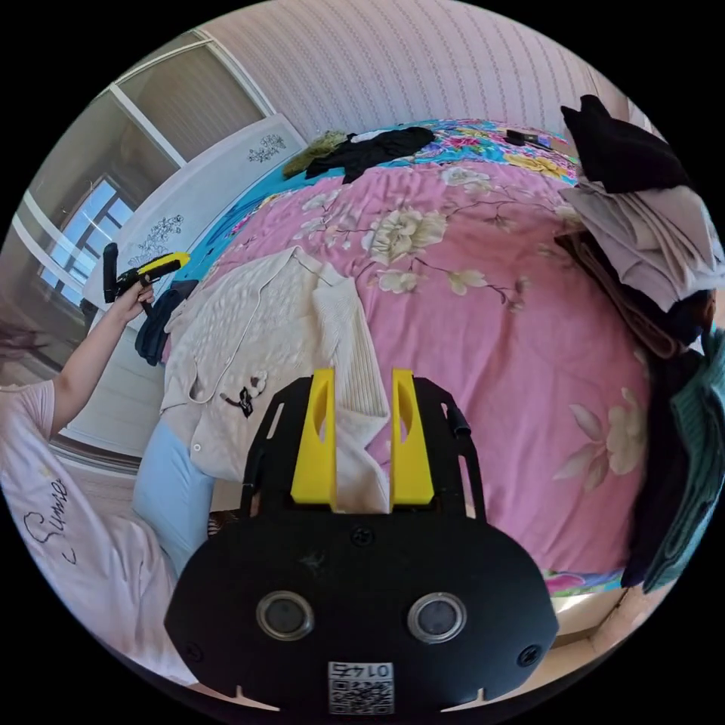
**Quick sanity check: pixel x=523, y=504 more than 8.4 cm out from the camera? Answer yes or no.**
yes

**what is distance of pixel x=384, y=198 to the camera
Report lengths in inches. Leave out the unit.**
16.8

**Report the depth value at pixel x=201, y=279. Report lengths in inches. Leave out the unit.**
28.0

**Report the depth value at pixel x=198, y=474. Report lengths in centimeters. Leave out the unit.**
39.0

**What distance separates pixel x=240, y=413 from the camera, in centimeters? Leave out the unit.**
31.9

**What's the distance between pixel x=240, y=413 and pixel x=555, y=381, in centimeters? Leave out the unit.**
45.3

